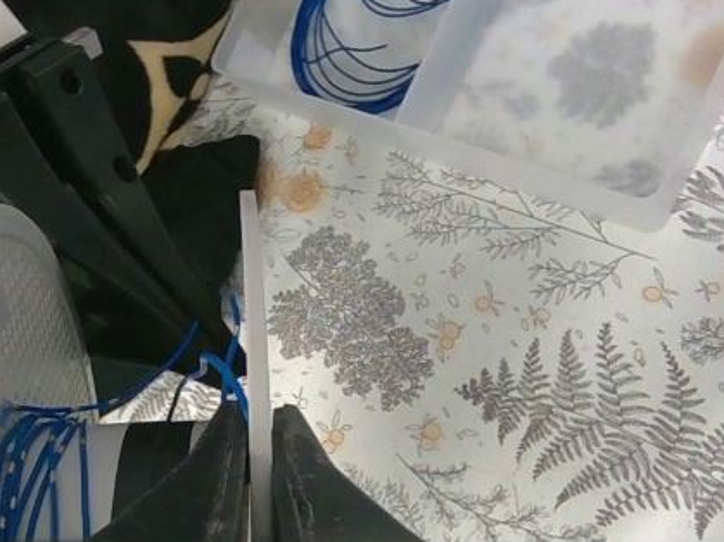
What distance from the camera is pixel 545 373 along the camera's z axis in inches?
16.67

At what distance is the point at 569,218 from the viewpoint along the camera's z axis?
43.9cm

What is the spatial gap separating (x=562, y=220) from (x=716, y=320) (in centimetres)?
9.5

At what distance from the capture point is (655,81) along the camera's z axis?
43.7 centimetres

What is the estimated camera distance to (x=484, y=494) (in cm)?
42.0

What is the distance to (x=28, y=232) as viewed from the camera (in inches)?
6.81

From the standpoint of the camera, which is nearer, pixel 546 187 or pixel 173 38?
pixel 546 187

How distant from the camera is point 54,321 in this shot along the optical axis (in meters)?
0.19

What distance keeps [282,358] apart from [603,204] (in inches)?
8.43

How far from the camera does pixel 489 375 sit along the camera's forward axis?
43.5 centimetres

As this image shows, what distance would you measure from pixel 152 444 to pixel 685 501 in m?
0.31

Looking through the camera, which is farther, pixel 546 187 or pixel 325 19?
pixel 325 19

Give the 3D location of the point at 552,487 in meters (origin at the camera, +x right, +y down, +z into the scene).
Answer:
(0.101, 0.117, 0.408)

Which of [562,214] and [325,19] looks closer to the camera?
[562,214]

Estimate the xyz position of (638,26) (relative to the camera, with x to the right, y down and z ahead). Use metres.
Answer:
(0.152, -0.135, 0.448)

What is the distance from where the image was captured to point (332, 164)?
0.51 m

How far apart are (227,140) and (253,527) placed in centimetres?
45.4
